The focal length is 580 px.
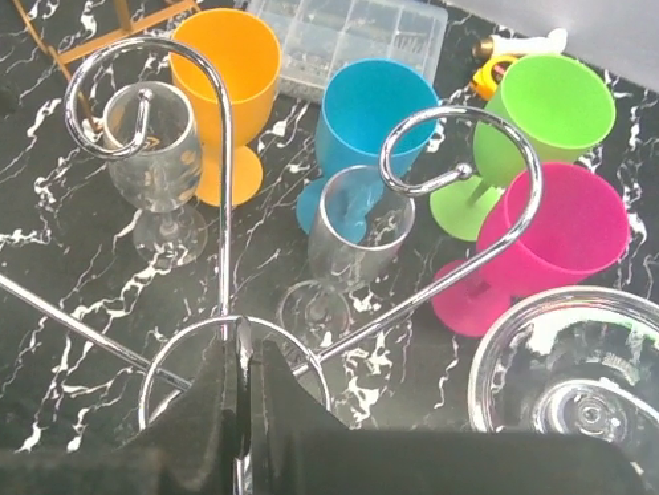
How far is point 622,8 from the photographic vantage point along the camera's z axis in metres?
0.643

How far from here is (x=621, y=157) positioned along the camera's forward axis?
650 mm

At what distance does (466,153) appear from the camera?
0.619 metres

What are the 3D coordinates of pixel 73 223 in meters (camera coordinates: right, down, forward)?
(-0.240, -0.023, 0.515)

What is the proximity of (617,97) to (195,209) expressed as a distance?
48.0 cm

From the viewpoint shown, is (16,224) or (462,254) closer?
(16,224)

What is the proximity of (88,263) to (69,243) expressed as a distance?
0.090 ft

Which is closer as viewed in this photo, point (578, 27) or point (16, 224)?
point (16, 224)

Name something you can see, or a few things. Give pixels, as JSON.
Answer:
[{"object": "wine glass rack", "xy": [226, 191]}]

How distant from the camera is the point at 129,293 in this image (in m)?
0.497

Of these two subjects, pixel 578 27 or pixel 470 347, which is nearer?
pixel 470 347

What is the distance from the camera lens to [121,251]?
51.2 centimetres

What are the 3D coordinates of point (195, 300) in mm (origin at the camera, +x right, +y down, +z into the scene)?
(-121, 48, 505)

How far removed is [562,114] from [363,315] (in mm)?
226

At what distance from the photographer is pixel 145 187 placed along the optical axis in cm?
38.9

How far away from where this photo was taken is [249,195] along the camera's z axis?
555mm

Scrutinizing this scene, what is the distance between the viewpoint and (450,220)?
0.581 meters

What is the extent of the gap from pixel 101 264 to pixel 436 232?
0.319 meters
